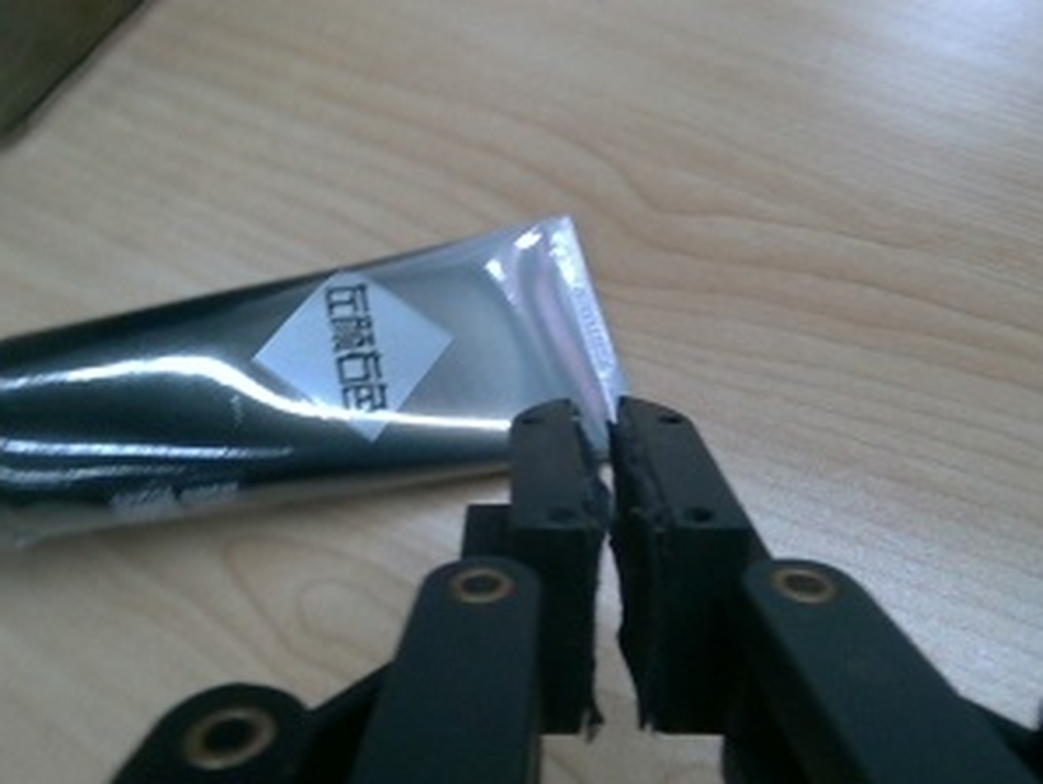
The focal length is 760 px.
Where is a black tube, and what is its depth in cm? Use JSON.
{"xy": [190, 411], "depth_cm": 14.6}
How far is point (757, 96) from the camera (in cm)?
20.5
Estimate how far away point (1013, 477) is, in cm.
15.9
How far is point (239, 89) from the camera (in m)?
0.218
